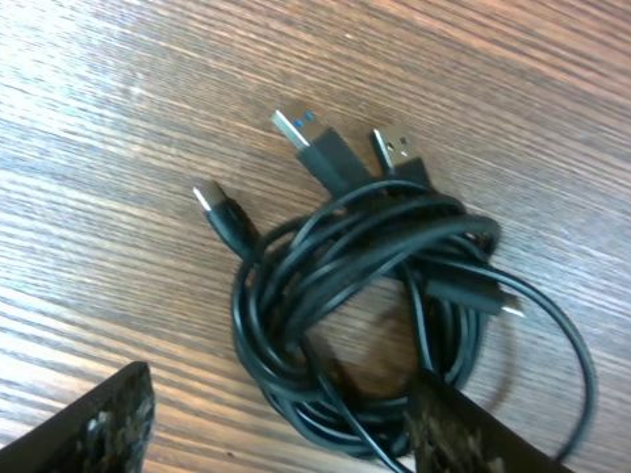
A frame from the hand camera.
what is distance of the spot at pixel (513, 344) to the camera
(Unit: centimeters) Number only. 15.8
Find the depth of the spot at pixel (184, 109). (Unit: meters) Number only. 0.125
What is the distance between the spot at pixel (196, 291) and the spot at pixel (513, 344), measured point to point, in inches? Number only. 4.5
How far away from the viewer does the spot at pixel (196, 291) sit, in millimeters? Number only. 137
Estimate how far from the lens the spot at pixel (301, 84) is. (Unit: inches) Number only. 5.1
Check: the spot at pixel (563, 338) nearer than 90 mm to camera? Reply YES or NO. NO
